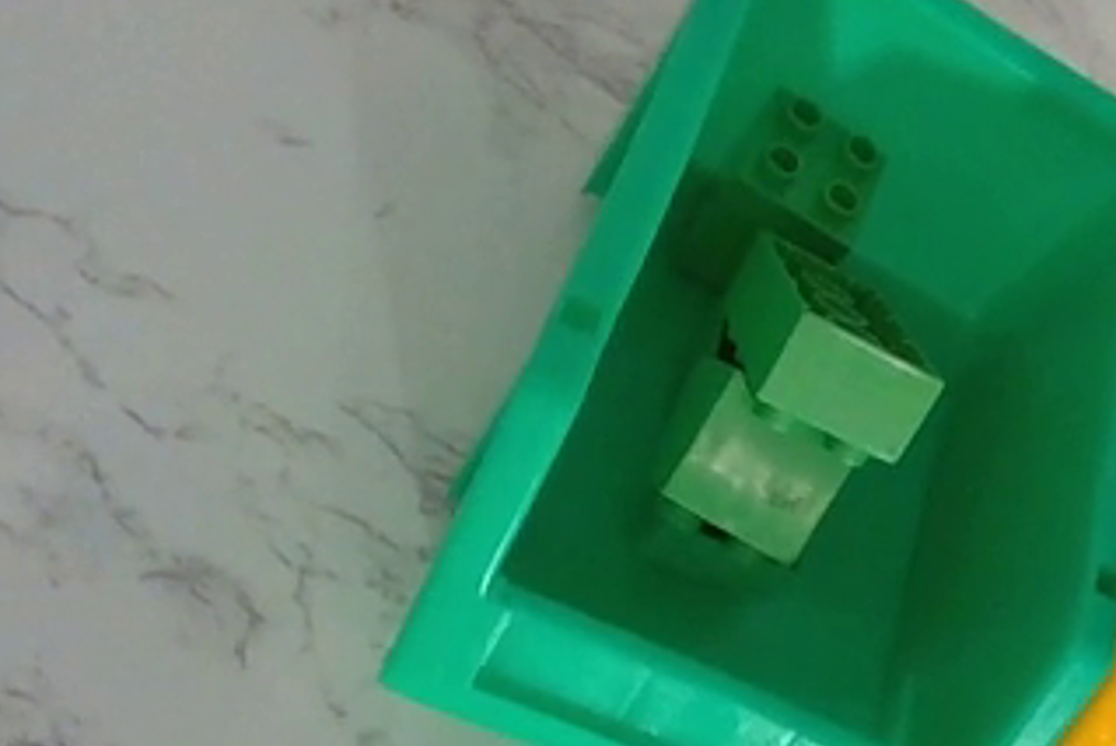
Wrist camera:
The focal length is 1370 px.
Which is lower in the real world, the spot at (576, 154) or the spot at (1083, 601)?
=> spot at (576, 154)
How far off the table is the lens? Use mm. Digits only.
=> 274
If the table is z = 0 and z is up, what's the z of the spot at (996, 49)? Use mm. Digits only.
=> 78
